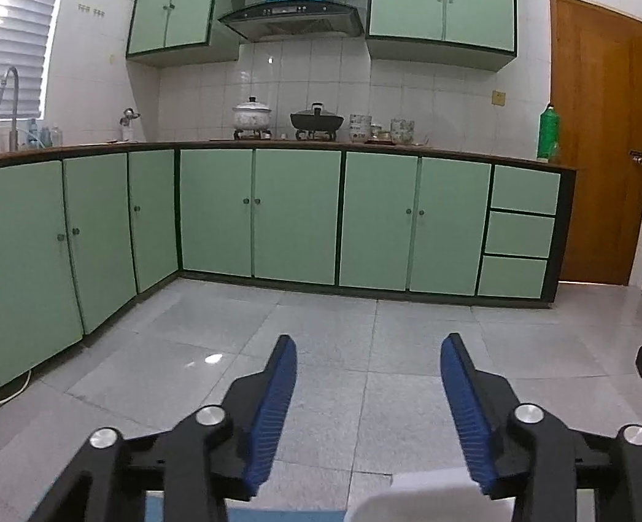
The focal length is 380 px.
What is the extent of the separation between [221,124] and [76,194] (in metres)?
1.34

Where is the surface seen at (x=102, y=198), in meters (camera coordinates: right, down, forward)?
(-0.916, -0.243, 1.356)

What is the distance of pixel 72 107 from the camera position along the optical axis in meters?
1.60

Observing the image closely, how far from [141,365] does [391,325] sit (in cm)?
107.1

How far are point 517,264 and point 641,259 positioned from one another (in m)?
1.29

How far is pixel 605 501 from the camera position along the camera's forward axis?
0.05m

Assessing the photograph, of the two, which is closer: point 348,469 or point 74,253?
point 348,469

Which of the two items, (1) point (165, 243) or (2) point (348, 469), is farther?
(1) point (165, 243)

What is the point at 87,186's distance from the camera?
49.32 inches

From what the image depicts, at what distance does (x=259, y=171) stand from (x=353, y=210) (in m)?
0.52

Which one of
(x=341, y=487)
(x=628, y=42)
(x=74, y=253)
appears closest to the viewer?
(x=341, y=487)

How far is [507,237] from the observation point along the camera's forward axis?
169.2 cm

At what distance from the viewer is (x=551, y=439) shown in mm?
65

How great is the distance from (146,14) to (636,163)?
338.8 cm

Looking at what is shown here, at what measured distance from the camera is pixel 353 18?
168.6 centimetres

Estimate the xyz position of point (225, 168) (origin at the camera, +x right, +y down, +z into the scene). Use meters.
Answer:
(-0.506, -0.474, 1.885)

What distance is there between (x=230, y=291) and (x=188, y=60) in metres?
1.53

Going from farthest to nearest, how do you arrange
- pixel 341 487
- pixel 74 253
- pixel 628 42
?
pixel 628 42 → pixel 74 253 → pixel 341 487

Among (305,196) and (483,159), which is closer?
(483,159)

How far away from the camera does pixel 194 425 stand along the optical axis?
79 millimetres

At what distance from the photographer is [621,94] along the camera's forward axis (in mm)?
1725

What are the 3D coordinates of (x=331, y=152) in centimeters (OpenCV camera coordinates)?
(4.5, -51.7, 175.3)

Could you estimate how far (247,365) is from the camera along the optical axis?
51.86 inches
